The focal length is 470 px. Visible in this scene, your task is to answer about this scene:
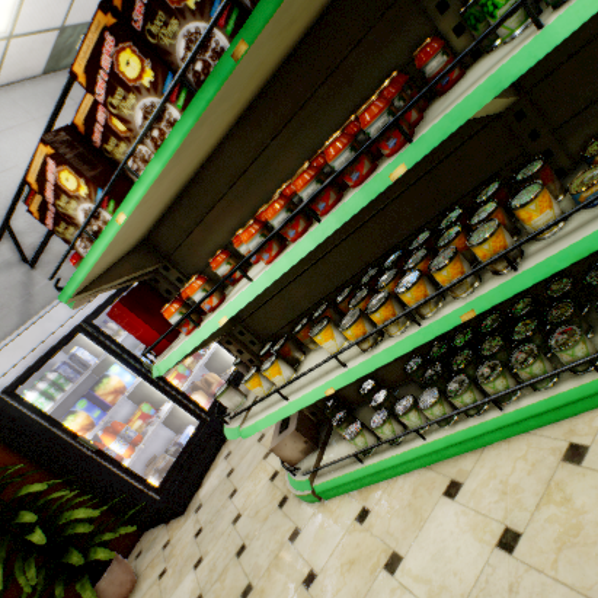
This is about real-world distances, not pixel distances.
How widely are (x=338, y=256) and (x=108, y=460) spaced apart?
133 inches

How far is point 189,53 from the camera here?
64.7 inches

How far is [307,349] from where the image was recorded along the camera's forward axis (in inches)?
114

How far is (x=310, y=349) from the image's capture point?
286cm

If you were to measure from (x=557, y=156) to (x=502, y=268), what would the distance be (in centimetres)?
60

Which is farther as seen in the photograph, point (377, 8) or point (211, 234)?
point (211, 234)

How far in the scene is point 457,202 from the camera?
2134mm

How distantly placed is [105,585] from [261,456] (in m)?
1.72

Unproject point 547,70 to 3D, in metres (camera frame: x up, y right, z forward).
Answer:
(0.87, 0.96, 1.72)

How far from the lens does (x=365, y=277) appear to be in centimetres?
245

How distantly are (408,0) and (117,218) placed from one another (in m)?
1.44

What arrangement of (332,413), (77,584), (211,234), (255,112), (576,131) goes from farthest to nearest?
(77,584) → (332,413) → (211,234) → (255,112) → (576,131)

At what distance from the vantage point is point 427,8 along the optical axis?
5.73 ft

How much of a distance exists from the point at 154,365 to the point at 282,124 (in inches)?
61.6

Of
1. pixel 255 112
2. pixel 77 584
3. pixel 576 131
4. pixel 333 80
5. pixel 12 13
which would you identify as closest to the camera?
pixel 576 131

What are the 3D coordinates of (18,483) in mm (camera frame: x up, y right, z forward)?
(-1849, -2723, 4940)

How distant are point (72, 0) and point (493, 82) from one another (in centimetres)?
737

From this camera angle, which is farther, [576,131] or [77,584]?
[77,584]

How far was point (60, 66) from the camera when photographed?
794 cm

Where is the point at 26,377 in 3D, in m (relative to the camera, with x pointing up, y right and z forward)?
(-0.74, -2.43, 4.60)

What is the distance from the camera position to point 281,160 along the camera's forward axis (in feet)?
7.70

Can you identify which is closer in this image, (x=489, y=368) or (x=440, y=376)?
(x=489, y=368)

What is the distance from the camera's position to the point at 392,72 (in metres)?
1.94
